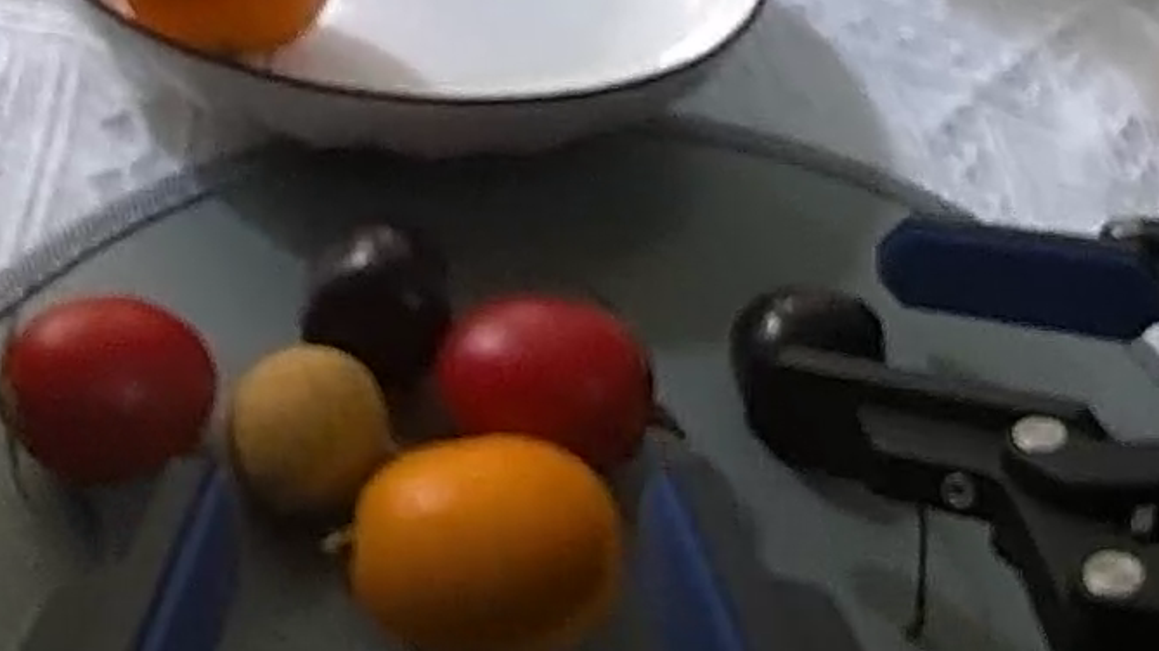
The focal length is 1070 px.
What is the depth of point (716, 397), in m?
0.189
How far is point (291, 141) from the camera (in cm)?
22.0
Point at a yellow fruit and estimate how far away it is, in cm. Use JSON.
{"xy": [482, 544], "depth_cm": 13.2}
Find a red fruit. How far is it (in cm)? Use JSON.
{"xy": [558, 371], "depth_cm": 15.7}
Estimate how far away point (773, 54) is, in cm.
27.3
